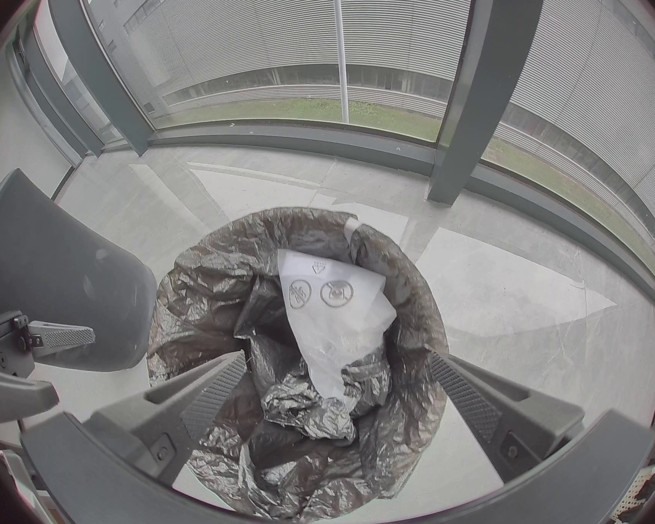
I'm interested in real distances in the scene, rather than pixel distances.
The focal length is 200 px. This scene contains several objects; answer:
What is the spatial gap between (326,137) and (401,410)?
1.909 feet

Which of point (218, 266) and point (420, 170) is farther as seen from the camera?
point (420, 170)

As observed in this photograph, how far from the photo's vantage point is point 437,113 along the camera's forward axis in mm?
354

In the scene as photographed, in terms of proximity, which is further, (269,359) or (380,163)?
(380,163)

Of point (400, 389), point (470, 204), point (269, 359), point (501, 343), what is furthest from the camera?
point (470, 204)

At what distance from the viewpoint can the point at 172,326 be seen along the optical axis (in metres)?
0.134

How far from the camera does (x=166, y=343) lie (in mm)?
128

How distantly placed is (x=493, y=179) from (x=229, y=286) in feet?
1.893

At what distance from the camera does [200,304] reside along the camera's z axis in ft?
0.501

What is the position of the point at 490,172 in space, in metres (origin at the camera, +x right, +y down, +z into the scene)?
(0.410, -0.224, 0.378)

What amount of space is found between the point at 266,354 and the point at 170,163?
954mm

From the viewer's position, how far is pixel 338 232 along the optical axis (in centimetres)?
14.7

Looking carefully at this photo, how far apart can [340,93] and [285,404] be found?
0.616 m

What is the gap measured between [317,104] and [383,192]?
1.047ft

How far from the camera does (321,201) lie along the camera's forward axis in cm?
45.5

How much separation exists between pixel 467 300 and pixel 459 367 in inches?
13.25

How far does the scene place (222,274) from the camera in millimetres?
158

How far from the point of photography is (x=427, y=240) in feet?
1.254

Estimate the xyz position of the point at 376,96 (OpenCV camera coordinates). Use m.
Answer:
(0.119, -0.402, 0.382)

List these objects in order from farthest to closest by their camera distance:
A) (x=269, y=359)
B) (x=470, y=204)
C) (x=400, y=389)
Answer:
1. (x=470, y=204)
2. (x=269, y=359)
3. (x=400, y=389)

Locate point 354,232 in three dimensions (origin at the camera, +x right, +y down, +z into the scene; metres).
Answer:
(0.019, -0.021, 0.141)

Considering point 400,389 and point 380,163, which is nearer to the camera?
point 400,389

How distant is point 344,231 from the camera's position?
14.5 centimetres
